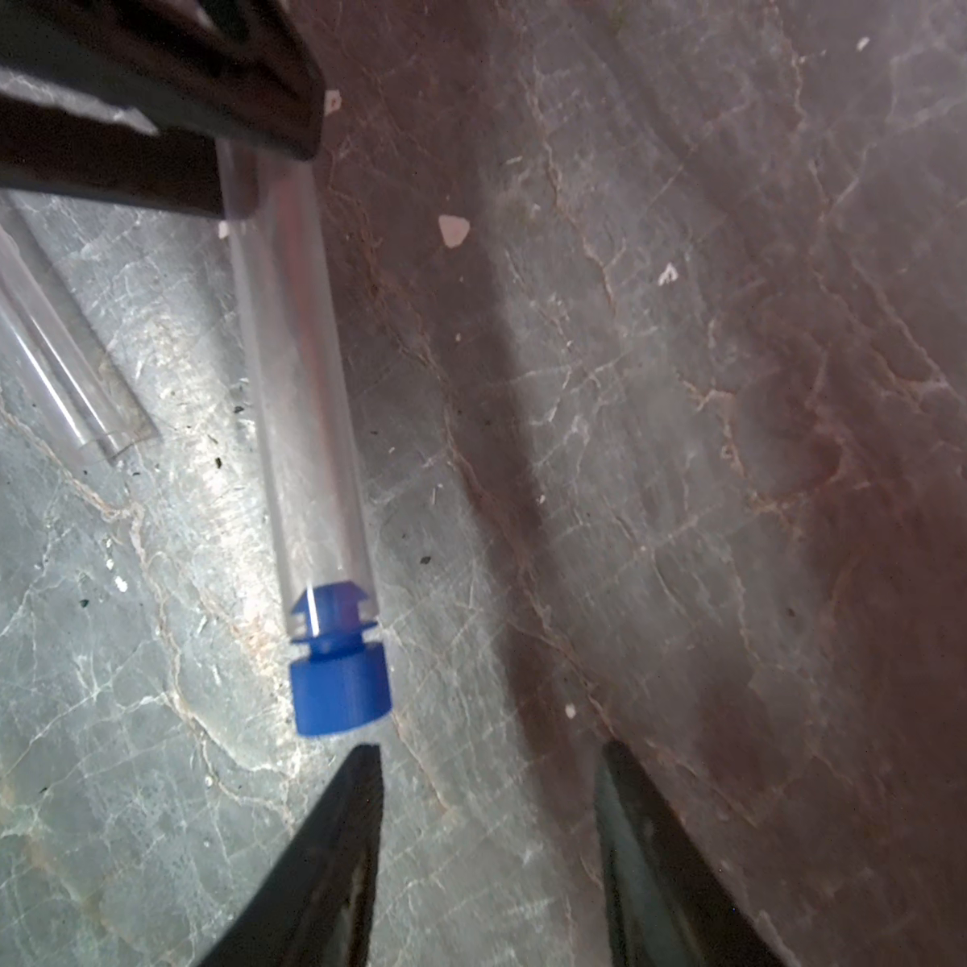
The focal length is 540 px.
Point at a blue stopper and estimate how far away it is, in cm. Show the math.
Location: (342, 696)
Edge pixels: (291, 664), (384, 651)
Size in pixels = sqrt((384 - 291)^2 + (664 - 651)^2) = 94 px
Real size ≈ 1.5 cm
Distance = focal length * real size / size in pixels = 540 * 1.5 / 94 = 8.6 cm
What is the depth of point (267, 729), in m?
0.15
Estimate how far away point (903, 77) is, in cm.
14.8
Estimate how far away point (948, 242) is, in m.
0.15
